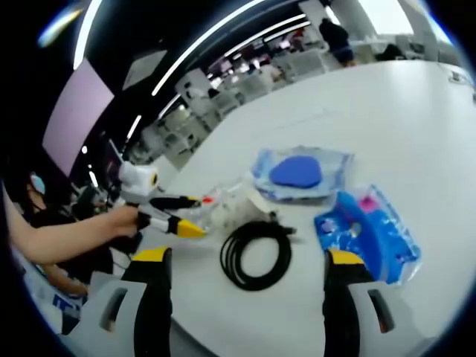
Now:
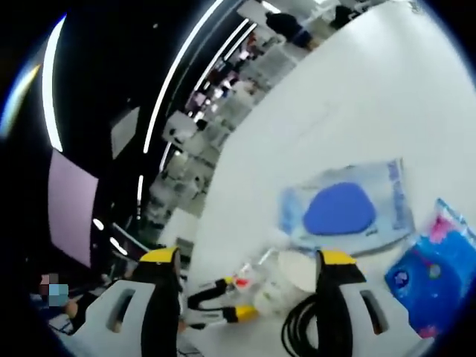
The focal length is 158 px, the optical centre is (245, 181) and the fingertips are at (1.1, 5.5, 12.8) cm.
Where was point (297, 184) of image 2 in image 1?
[275, 149]
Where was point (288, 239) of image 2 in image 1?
[255, 181]
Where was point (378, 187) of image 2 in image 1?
[330, 165]
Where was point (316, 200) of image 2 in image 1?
[284, 162]
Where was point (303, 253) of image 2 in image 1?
[260, 192]
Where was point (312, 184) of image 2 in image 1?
[286, 152]
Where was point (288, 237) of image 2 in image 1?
[255, 180]
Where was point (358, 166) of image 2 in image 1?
[322, 149]
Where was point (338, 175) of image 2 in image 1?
[306, 151]
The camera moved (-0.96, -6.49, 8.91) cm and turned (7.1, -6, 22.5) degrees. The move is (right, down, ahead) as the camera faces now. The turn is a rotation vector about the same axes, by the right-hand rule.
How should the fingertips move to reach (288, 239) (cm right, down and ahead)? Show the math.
In image 1: (255, 181)
Lens distortion: too large to triangulate
Depth by eye ≈ 24.4 cm
Right of the camera ≈ 7.3 cm
Down from the camera ≈ 9.8 cm
From the fingertips = (right, down, depth) - fingertips = (7.3, 9.8, 24.4) - (1.1, 5.5, 12.8) = (6.2, 4.3, 11.6) cm
If I closed now, would that point be between the fingertips? no
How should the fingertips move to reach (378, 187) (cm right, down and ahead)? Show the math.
In image 1: (330, 165)
Lens distortion: too large to triangulate
Depth by eye ≈ 14.2 cm
Right of the camera ≈ 16.2 cm
Down from the camera ≈ 0.8 cm
From the fingertips = (right, down, depth) - fingertips = (16.2, 0.8, 14.2) - (1.1, 5.5, 12.8) = (15.1, -4.7, 1.4) cm
If I closed now, would that point be between the fingertips? no
